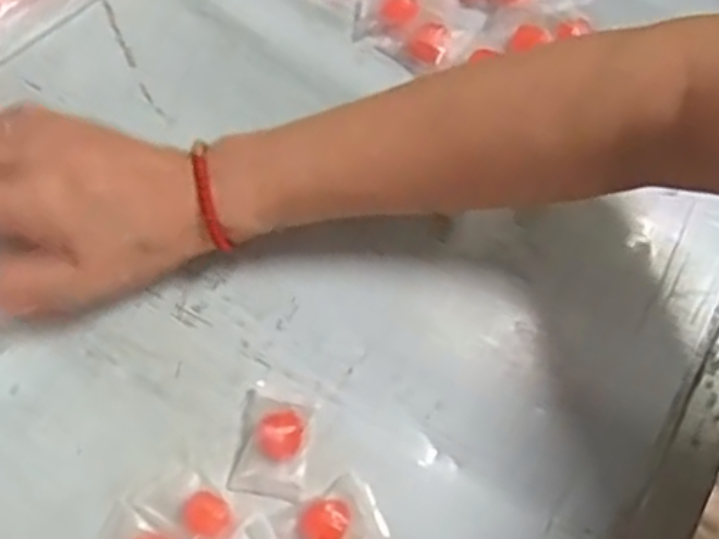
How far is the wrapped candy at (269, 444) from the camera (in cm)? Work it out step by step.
Opposite edges: (262, 388), (238, 492)
True size ≈ 4.8 cm
Size in the image = sqrt((262 - 238)^2 + (492 - 388)^2) = 107 px
Focal length ≈ 870 px
Distance from the camera = focal length * true size / size in the image = 870 * 4.8 / 107 = 39.0 cm
